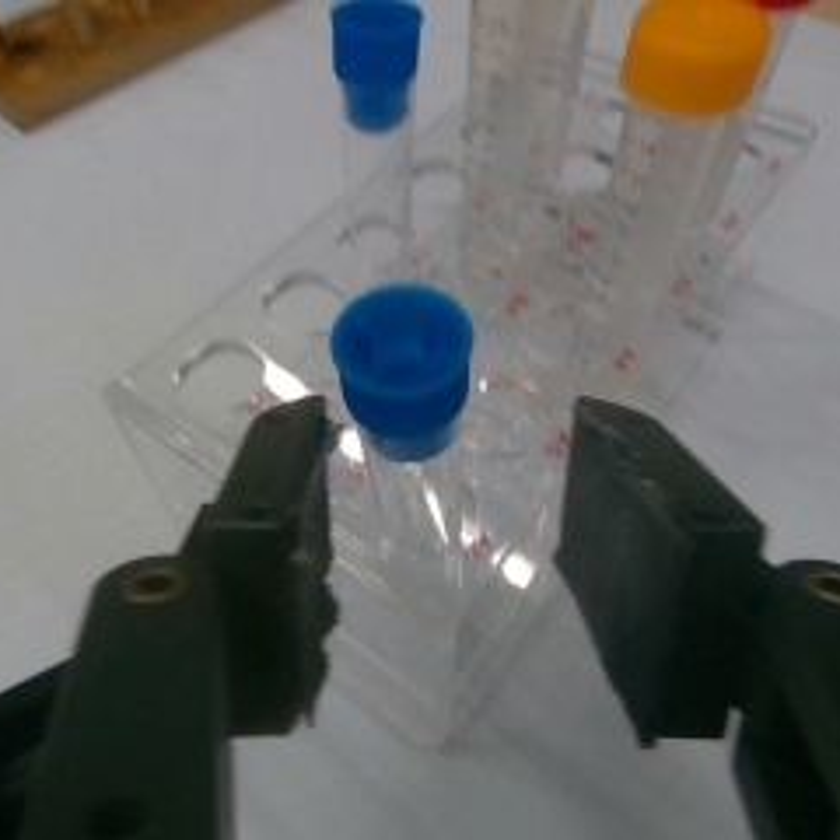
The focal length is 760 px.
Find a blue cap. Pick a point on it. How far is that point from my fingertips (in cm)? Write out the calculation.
Where the fingertips would meet: pixel (433, 463), depth ≈ 11.2 cm
Blue cap: pixel (404, 330), depth ≈ 8.2 cm
Ahead = object depth - fingertip depth = 8.2 - 11.2 = -3.0 cm
Right of the fingertips ≈ -0.6 cm
Down from the fingertips ≈ -1.6 cm
Distance = √(ahead² + right² + down²) = √((-3.0)² + (-0.6)² + (-1.6)²) = 3.5 cm
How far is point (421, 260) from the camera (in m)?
0.166
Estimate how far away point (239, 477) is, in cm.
8.1
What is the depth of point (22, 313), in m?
0.261
